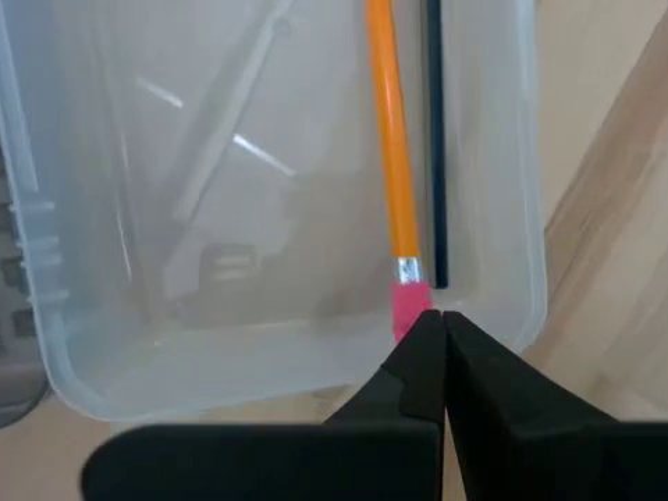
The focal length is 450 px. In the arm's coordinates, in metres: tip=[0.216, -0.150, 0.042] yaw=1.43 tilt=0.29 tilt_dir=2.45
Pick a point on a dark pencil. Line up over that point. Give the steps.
Dark pencil: at (434, 139)
Where the gripper would land: (410, 295)
Offset right in the image ≈ 0.008 m
Offset up in the image ≈ 0.053 m
Image right, in the arm's axes = (cos(yaw), sin(yaw)) = (cos(1.43), sin(1.43)) = (0.140, 0.990)
Image up, in the arm's axes = (-sin(yaw), cos(yaw)) = (-0.990, 0.140)
Move = offset right × image right + offset up × image up = 0.008 × (0.140, 0.990) + 0.053 × (-0.990, 0.140) = (-0.051, 0.015) m
Target = tip + move = (0.216, -0.150) + (-0.051, 0.015) = (0.165, -0.135) m
Distance to move = √((-0.051)² + 0.015²) = 0.053 m
Lined up before moving (within 0.02 m)? 0.053 ≥ 0.02, so no
